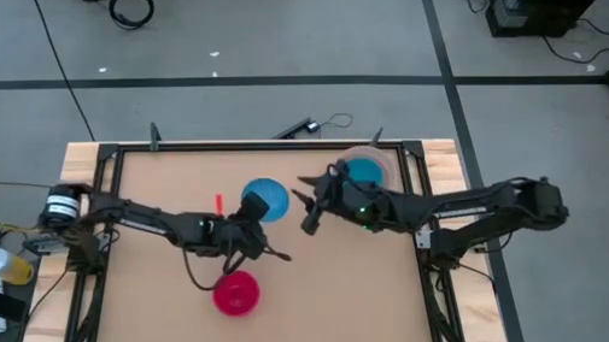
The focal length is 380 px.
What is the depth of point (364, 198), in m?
0.73
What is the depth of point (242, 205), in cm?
88.4
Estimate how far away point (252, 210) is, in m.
0.88
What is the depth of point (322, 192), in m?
0.79
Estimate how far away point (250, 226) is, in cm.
78.9
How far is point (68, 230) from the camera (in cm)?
69.0
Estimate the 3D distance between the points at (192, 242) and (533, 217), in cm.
62.4
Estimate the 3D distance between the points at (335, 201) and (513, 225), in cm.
34.4
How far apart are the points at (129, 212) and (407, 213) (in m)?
0.53
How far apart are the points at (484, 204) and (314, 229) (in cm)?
32.8
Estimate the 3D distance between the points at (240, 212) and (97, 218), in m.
0.34
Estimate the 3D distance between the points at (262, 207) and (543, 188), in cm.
53.8
